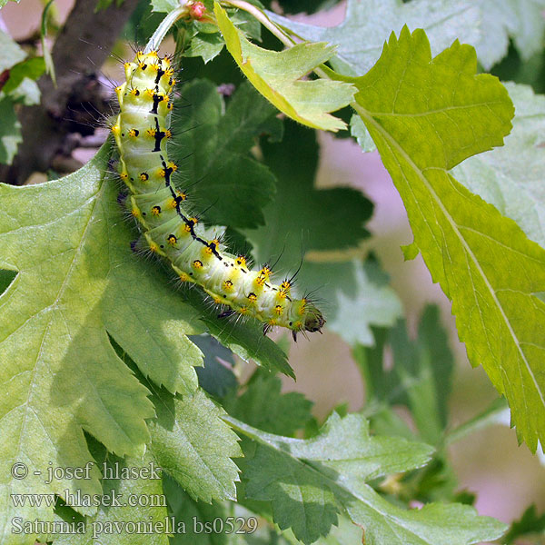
How far does the serrated green leaf at pixel <343, 487> lie from the point of view of this shot?
Answer:
It's roughly 5 in from the lens.
How far away does the spot at <543, 389> sit from the point where this was shot?
Answer:
It's 5 in away.
What is the Euclidean distance between the serrated green leaf at pixel <343, 487> and the spot at <82, 182>?
Answer:
Estimated: 2 in.
If I'm looking through this camera, how far away is the spot at <82, 182>?
Answer:
Somewhere near 5 in.
Looking at this photo, what's the depth of the spot at <421, 111>?
Answer:
Roughly 5 in.
For this image, is the spot at <450, 281> less than 9 in away from the camera?
Answer:
Yes.
